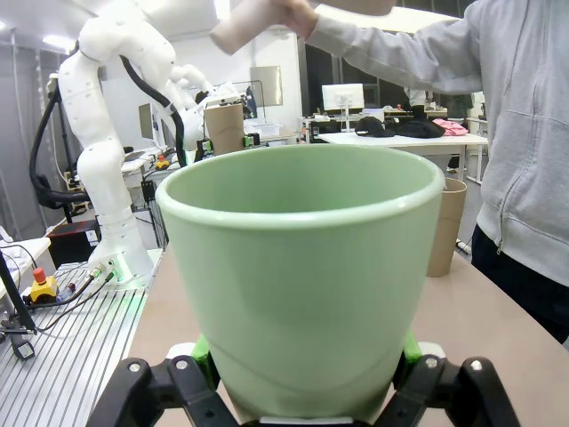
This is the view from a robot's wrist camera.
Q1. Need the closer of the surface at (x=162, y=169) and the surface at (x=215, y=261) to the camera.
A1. surface at (x=215, y=261)

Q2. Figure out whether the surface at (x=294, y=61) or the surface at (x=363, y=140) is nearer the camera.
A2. surface at (x=363, y=140)

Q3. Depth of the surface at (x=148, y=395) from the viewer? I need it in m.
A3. 0.09

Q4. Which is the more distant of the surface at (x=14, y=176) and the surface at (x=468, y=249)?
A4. surface at (x=14, y=176)

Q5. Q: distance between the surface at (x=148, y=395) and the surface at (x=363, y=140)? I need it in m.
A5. 2.07

